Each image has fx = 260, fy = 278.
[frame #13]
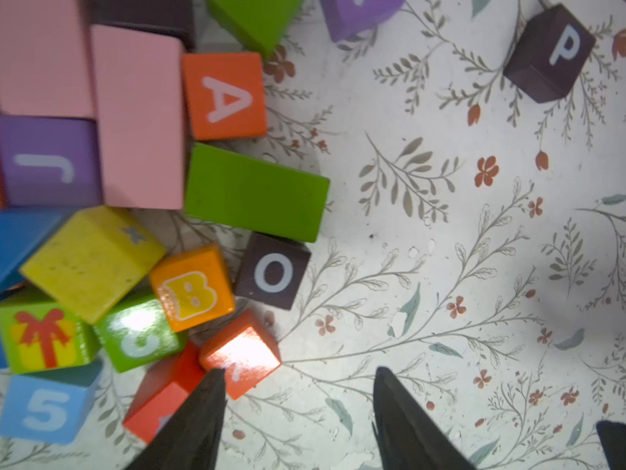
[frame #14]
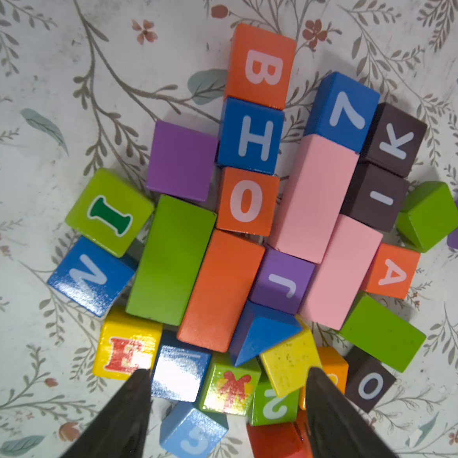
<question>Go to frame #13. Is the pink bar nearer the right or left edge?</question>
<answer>left</answer>
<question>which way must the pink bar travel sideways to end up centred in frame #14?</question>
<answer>left</answer>
